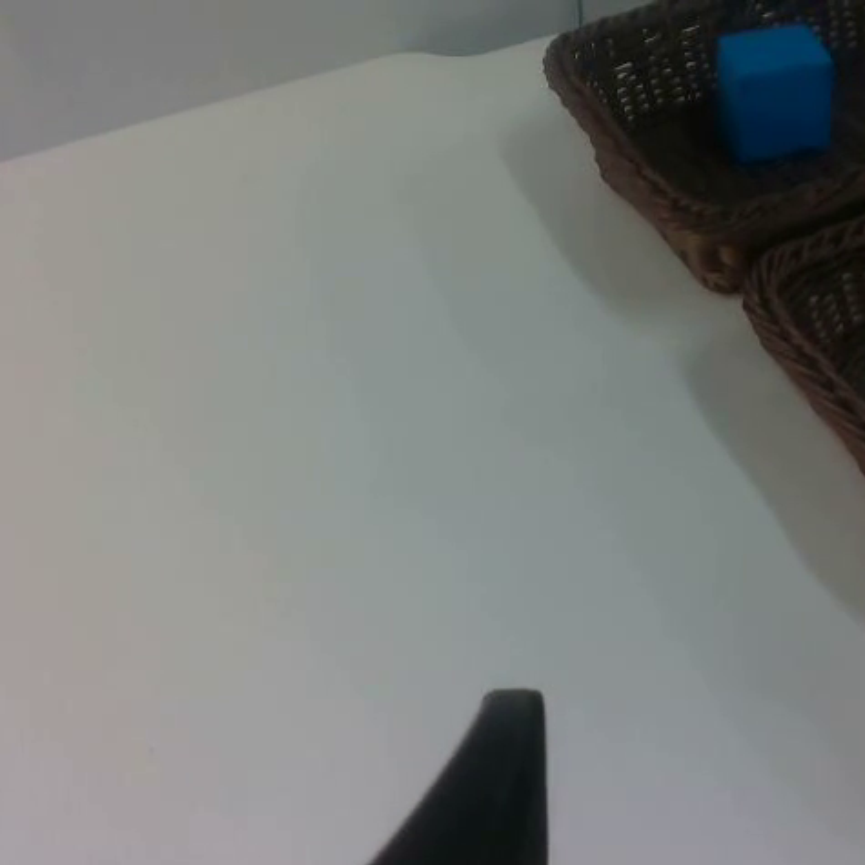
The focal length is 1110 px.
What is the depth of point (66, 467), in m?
0.52
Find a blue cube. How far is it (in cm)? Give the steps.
Pixel: (776, 73)
Edge pixels: (718, 101), (831, 84)
Span in the image = sqrt((831 - 718)^2 + (101 - 84)^2) = 114 px
Actual span: about 5.9 cm
Distance = focal length * actual span / span in the image = 1110 * 5.9 / 114 = 57.4 cm
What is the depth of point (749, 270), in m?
0.49
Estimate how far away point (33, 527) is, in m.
0.50
